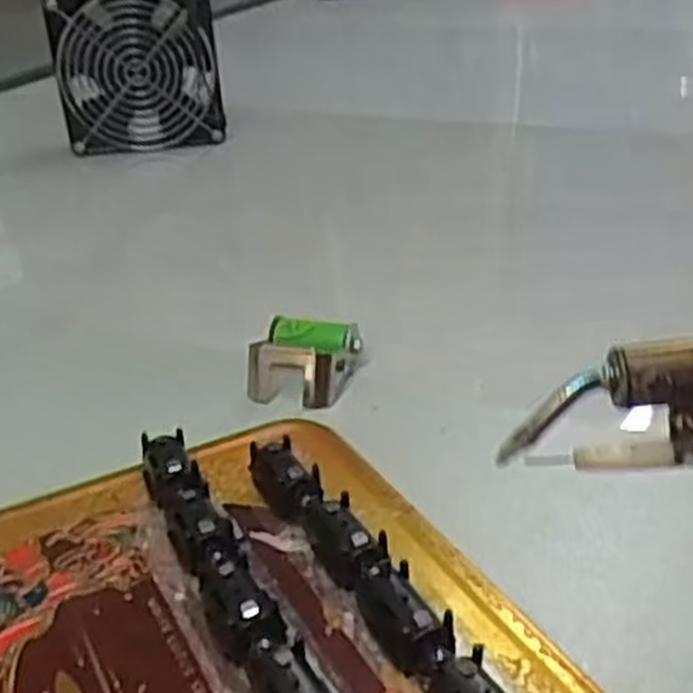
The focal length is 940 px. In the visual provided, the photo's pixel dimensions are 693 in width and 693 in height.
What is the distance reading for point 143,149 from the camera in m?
0.741

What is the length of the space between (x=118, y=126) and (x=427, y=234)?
278 mm

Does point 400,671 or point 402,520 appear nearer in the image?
point 400,671

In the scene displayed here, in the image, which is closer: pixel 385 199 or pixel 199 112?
pixel 199 112

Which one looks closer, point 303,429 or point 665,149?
point 303,429

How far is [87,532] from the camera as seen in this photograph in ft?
0.966

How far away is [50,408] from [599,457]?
38.1cm

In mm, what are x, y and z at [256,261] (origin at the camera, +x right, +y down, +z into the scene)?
(-80, -76, 830)

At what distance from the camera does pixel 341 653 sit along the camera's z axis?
0.242 metres

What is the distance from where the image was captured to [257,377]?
39.1cm

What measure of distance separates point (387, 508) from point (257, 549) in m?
0.044

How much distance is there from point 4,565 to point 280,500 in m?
0.086

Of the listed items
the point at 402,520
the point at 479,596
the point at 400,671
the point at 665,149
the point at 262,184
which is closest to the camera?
the point at 400,671

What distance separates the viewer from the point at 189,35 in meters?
0.717

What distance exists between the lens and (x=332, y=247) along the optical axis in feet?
2.762

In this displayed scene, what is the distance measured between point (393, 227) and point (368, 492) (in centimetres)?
54.6

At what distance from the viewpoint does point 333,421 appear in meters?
0.375

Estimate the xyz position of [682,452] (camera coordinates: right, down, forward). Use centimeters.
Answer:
(6.8, 2.2, 19.0)

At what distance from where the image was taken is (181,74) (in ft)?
2.363

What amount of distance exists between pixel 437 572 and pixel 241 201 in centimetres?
57.0

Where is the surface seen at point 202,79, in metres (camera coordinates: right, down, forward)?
(-0.112, -0.208, 0.733)

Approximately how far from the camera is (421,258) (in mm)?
853

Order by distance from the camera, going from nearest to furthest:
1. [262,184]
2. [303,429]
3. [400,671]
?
[400,671], [303,429], [262,184]
